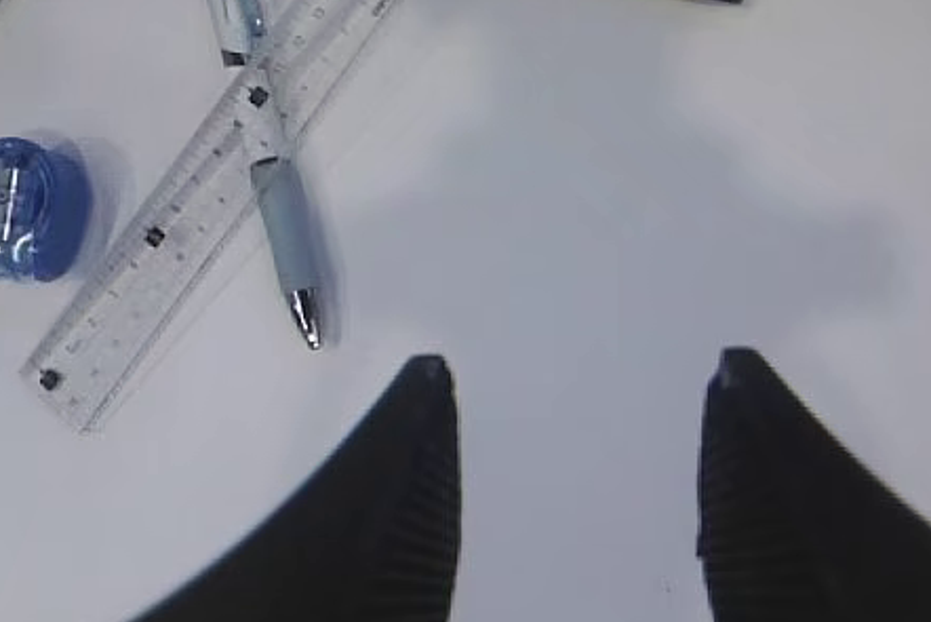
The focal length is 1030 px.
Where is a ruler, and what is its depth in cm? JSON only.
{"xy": [93, 351], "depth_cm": 29.5}
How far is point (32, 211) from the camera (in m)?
0.292
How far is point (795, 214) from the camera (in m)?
0.286
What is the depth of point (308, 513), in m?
0.083
